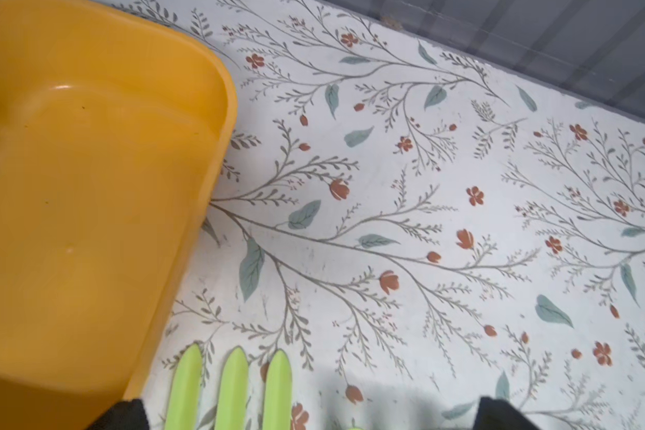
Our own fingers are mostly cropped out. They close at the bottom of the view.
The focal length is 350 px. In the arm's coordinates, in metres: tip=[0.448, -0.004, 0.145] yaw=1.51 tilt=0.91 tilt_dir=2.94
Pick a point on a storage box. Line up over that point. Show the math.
Storage box: at (24, 178)
Where the gripper would land: (266, 403)
Gap right in the picture ≈ -0.164 m
Gap up in the picture ≈ 0.124 m
Picture right, in the arm's axes = (cos(yaw), sin(yaw)) = (cos(1.51), sin(1.51)) = (0.061, 0.998)
Picture up, in the arm's axes = (-sin(yaw), cos(yaw)) = (-0.998, 0.061)
Move = gap right × picture right + gap up × picture up = -0.164 × (0.061, 0.998) + 0.124 × (-0.998, 0.061) = (-0.134, -0.156) m
Target = tip + move = (0.448, -0.004) + (-0.134, -0.156) = (0.314, -0.160) m
Distance to move = √((-0.134)² + (-0.156)²) = 0.206 m
Already lined up (within 0.02 m)? 0.206 ≥ 0.02, so no
